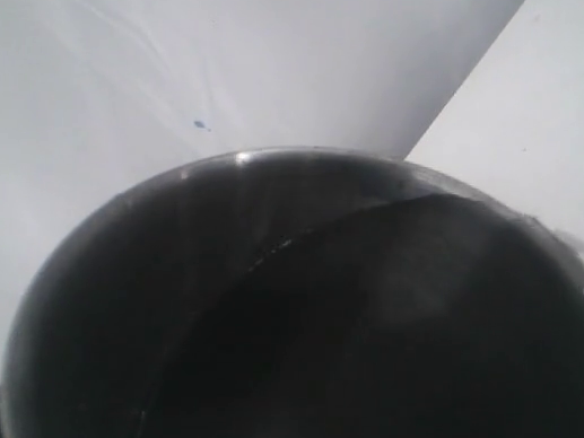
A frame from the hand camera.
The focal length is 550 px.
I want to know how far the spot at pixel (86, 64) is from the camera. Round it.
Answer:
approximately 41 centimetres
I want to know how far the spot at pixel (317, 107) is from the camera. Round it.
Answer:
approximately 53 centimetres
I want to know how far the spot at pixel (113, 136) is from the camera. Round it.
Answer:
approximately 44 centimetres
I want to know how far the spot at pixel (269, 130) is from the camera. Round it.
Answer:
approximately 51 centimetres
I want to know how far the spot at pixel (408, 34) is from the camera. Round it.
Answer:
approximately 56 centimetres
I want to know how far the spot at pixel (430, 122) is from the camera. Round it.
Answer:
approximately 61 centimetres
